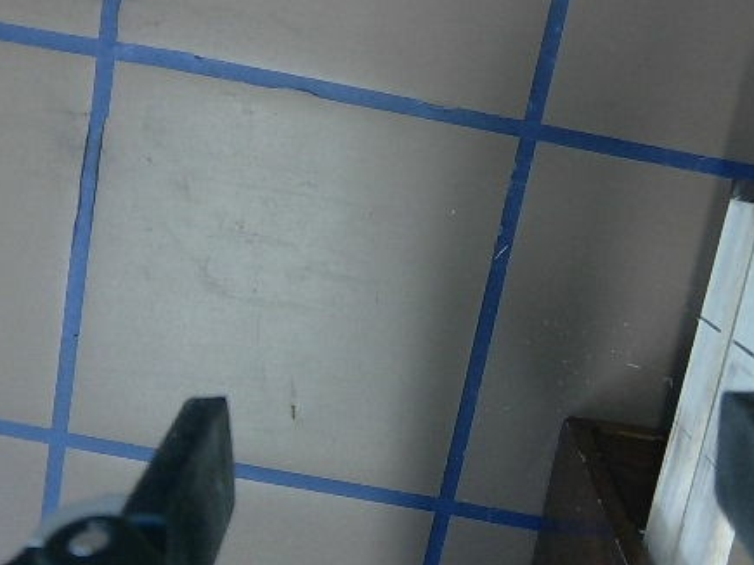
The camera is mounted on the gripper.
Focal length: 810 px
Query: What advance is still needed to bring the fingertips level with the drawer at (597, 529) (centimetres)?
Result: 20.7 cm forward.
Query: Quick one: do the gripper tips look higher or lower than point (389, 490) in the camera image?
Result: Higher.
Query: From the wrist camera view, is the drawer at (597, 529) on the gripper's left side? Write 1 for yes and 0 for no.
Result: 0
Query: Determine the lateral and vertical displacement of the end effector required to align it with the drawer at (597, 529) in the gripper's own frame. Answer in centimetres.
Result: 7.2 cm right, 16.4 cm down.
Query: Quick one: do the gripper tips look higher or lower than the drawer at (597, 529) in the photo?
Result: Higher.
